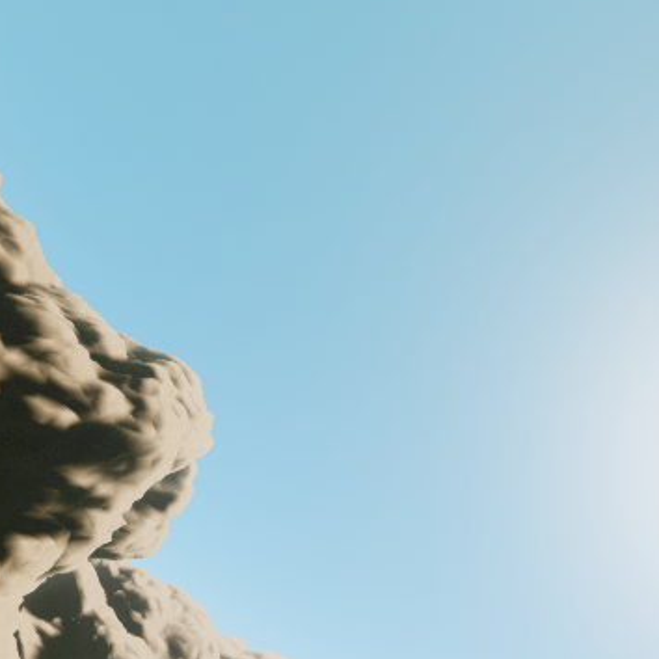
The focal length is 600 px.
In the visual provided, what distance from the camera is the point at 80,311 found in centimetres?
3102

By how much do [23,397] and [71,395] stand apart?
85.7 inches

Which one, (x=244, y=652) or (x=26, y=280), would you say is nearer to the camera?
(x=26, y=280)

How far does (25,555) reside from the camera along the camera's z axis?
21.0 meters

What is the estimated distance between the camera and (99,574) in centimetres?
5049

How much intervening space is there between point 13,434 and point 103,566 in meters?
35.8

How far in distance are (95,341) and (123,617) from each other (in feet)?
107

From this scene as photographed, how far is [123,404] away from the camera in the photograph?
2592 centimetres

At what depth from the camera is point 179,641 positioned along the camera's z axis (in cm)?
4961

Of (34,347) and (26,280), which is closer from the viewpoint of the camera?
(34,347)

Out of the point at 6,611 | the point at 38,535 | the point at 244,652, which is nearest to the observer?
the point at 6,611

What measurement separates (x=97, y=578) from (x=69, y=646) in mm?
8870

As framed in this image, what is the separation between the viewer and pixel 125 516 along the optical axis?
31611 millimetres

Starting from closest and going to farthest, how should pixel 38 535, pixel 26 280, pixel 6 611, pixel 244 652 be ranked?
pixel 6 611 < pixel 38 535 < pixel 26 280 < pixel 244 652

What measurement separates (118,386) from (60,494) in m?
5.92

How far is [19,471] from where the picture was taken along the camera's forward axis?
21906 millimetres

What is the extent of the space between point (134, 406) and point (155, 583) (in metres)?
35.1

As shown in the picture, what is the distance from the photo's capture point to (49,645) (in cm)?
3807

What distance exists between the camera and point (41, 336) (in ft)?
79.3

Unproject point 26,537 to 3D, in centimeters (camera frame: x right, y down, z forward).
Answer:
(-1202, 821, 2147)

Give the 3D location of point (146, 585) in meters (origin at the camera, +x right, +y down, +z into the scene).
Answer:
(-17.66, 24.33, 52.80)

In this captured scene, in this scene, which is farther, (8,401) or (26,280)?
(26,280)

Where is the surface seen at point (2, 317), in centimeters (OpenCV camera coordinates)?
(-1390, -46, 2349)
